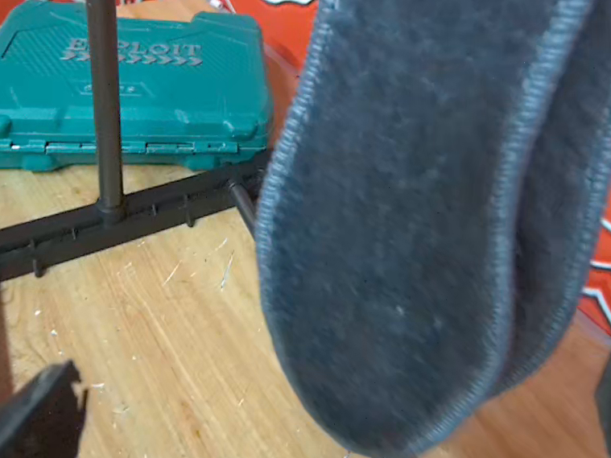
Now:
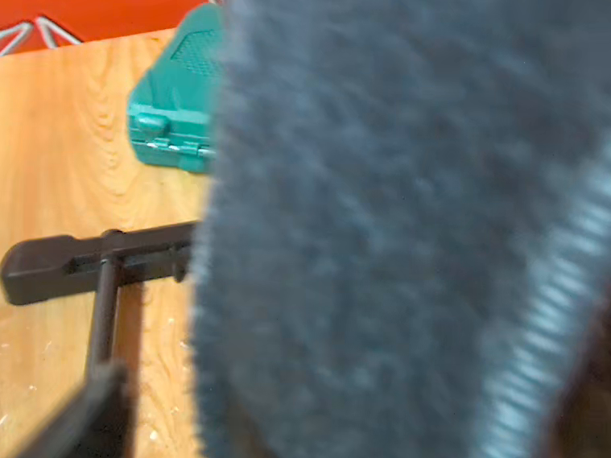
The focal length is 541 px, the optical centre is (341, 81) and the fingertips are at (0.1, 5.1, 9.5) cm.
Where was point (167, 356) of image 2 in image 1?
[38, 345]
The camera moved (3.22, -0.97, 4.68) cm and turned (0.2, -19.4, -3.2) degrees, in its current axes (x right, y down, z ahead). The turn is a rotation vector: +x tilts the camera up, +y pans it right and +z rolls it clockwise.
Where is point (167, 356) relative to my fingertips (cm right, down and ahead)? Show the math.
Same point in image 1: (38, 345)
Lens distortion: small
Without the rotation = (38, 345) rotated by (-0.2, 19.4, 3.2) degrees = (235, 305)
Disparity in x = 235 - 167 = 68 px
Pixels from centre = 235 - 341 = -106 px
Depth = (focal length * move right - pixels from centre * move ahead) / disparity = (541 * 3.22 - (-106) * 4.68) / 68 = (1742.02 - (-496.08)) / 68 = 2238.1 / 68 = 32.9 cm
Right of the camera ~ -10.6 cm
Down from the camera ~ 15.6 cm
Offset = (right, down, depth) - fingertips = (-10.6, 15.6, 32.9) - (0.1, 5.1, 9.5) = (-10.7, 10.5, 23.4) cm
Between the fingers? no
